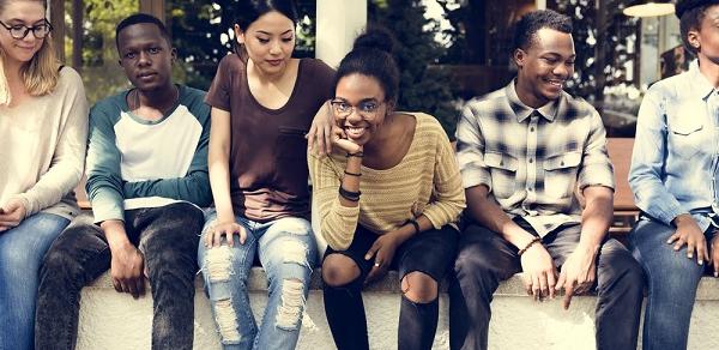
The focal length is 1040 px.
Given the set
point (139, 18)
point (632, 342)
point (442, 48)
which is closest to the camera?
point (632, 342)

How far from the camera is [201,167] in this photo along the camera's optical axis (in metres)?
3.95

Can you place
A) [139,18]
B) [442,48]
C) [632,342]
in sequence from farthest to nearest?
1. [442,48]
2. [139,18]
3. [632,342]

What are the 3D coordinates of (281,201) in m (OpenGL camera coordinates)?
(-0.29, -0.10, -3.80)

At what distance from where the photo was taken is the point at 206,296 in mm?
3662

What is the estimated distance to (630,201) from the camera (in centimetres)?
494

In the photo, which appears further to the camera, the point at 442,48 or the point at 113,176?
the point at 442,48

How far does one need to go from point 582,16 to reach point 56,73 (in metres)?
5.35

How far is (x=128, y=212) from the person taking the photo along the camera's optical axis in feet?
12.7

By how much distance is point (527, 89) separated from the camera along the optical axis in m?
3.87

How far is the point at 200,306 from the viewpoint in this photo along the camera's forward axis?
3.74 meters

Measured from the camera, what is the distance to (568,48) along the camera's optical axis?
380 centimetres

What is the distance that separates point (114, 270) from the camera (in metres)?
3.65

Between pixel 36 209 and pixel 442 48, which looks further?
pixel 442 48

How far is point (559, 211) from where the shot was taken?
3.86 meters

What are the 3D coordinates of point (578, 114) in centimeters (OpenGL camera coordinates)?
(82, 23, -387)

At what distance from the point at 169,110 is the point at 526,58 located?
54.4 inches

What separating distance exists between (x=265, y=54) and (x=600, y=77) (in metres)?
5.17

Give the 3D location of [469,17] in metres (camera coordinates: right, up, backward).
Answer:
(0.90, 1.30, -8.55)

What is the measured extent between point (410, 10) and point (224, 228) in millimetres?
4137

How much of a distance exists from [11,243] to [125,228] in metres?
0.41

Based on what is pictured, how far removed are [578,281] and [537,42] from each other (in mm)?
900

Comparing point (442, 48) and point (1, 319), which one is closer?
point (1, 319)
